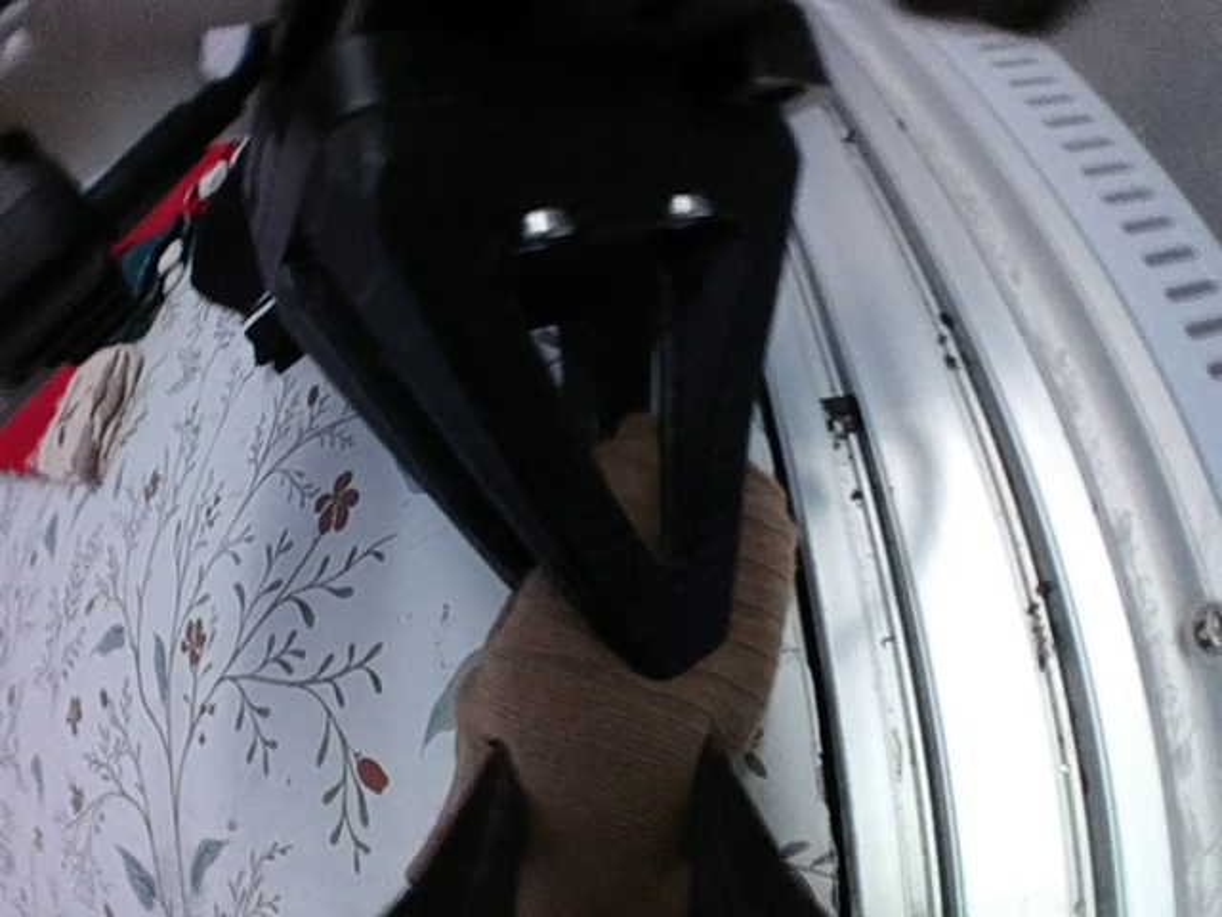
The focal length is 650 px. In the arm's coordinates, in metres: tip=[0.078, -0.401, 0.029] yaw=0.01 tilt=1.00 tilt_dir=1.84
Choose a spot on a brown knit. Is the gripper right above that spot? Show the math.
Brown knit: pixel (611, 734)
Going straight down, the gripper lands at: (607, 779)
Error right in the picture ≈ 0.007 m
Error up in the picture ≈ 0.007 m
Picture right, in the arm's axes = (cos(yaw), sin(yaw)) = (cos(0.01), sin(0.01)) = (1.000, 0.010)
Picture up, in the arm's axes = (-sin(yaw), cos(yaw)) = (-0.010, 1.000)
Move = error right × picture right + error up × picture up = 0.007 × (1.000, 0.010) + 0.007 × (-0.010, 1.000) = (0.007, 0.007) m
New position = tip + move = (0.078, -0.401) + (0.007, 0.007) = (0.085, -0.394) m
Length of the move = √(0.007² + 0.007²) = 0.010 m
Lined up (within 0.02 m)? 0.010 < 0.02, so yes
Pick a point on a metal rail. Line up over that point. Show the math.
Metal rail: pixel (993, 497)
Going straight down, the gripper lands at: (607, 779)
Error right in the picture ≈ 0.071 m
Error up in the picture ≈ 0.046 m
Picture right, in the arm's axes = (cos(yaw), sin(yaw)) = (cos(0.01), sin(0.01)) = (1.000, 0.010)
Picture up, in the arm's axes = (-sin(yaw), cos(yaw)) = (-0.010, 1.000)
Move = error right × picture right + error up × picture up = 0.071 × (1.000, 0.010) + 0.046 × (-0.010, 1.000) = (0.071, 0.047) m
New position = tip + move = (0.078, -0.401) + (0.071, 0.047) = (0.149, -0.354) m
Length of the move = √(0.071² + 0.047²) = 0.085 m
Lined up before the move (within 0.02 m)? 0.085 ≥ 0.02, so no
